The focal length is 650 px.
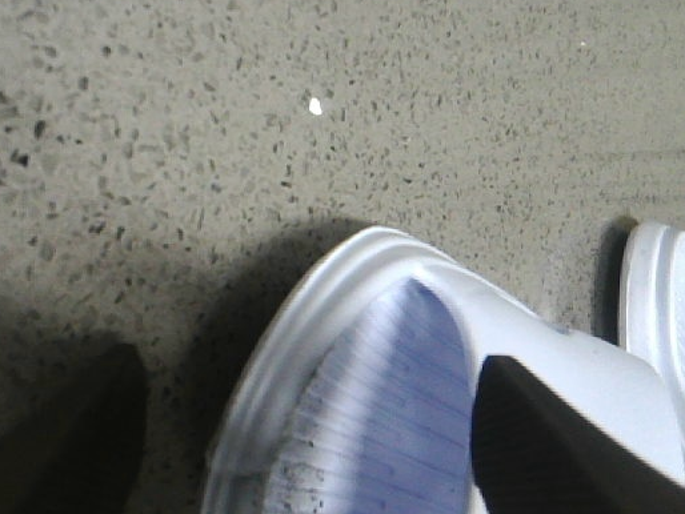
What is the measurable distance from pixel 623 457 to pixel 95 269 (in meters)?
0.090

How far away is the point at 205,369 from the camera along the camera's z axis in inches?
5.48

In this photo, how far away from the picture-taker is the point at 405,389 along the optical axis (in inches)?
5.95

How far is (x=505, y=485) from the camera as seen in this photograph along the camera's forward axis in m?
0.104

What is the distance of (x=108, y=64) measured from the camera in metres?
0.119

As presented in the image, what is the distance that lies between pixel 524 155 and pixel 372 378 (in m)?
0.126

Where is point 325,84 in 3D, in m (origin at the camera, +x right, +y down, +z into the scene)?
(-0.004, -0.043, 0.163)

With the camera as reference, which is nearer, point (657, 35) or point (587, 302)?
point (587, 302)

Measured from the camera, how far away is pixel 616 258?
0.304 metres

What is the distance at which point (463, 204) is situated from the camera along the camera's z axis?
211 mm

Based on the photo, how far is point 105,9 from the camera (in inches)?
4.66

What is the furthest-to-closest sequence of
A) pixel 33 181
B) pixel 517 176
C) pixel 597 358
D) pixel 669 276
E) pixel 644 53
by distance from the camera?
pixel 644 53
pixel 669 276
pixel 517 176
pixel 597 358
pixel 33 181

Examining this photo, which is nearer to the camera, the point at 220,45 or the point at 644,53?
the point at 220,45

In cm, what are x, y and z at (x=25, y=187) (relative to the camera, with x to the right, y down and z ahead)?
(-5.4, -1.2, 11.0)

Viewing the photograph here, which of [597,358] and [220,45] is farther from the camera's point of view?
[597,358]

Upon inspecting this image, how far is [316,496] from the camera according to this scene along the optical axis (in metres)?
0.138

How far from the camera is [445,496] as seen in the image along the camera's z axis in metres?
0.142

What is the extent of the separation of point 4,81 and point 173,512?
88mm

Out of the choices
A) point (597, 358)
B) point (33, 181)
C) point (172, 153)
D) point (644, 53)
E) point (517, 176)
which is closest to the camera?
point (33, 181)

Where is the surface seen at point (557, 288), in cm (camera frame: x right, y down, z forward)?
(8.3, 1.2, 26.1)

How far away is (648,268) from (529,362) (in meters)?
0.144

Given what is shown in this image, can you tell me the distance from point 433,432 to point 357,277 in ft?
0.122

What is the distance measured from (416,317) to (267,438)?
0.051 meters
